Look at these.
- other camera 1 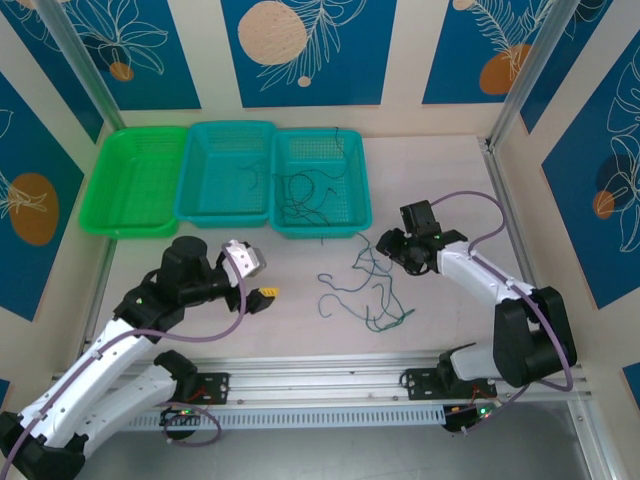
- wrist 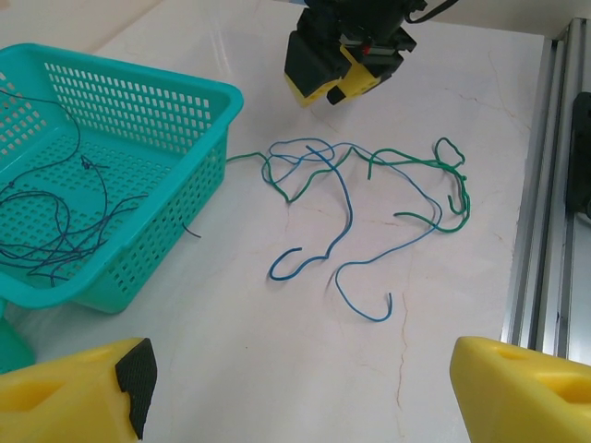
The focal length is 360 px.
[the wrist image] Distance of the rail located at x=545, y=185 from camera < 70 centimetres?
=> yes
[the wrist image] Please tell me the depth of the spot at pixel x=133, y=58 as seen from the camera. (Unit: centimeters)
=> 61.0 centimetres
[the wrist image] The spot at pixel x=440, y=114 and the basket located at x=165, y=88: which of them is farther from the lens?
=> the spot at pixel x=440, y=114
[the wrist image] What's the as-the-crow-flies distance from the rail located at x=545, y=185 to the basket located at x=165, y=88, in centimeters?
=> 42.9 centimetres
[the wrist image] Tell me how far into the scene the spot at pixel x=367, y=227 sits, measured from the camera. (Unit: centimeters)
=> 37.6 centimetres
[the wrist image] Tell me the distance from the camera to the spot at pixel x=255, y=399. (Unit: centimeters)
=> 28.9 centimetres
